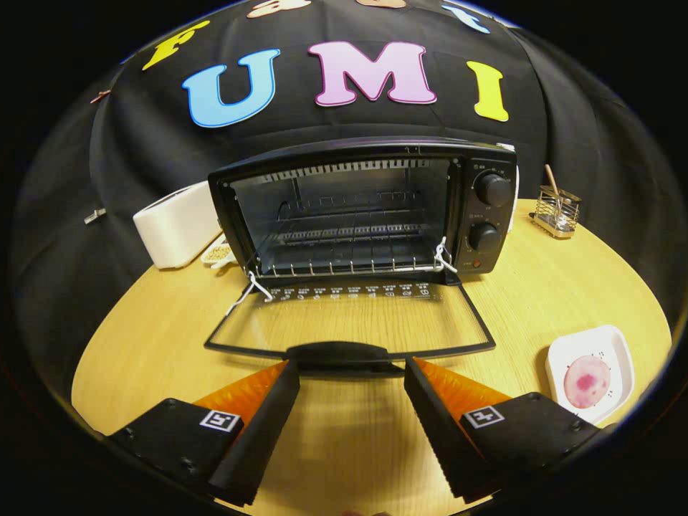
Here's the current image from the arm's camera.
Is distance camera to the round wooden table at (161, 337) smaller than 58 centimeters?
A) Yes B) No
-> A) Yes
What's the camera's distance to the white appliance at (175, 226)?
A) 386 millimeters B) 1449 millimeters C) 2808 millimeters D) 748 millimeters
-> A) 386 millimeters
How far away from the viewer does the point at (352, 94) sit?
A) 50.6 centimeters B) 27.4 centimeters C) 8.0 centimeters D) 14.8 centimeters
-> A) 50.6 centimeters
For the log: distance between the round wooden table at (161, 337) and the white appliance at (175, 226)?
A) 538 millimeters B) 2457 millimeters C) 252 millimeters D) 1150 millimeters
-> C) 252 millimeters
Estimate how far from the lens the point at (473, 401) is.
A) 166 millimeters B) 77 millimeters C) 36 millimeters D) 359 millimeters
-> B) 77 millimeters
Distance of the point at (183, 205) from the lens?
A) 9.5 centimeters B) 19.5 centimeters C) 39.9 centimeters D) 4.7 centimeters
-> C) 39.9 centimeters
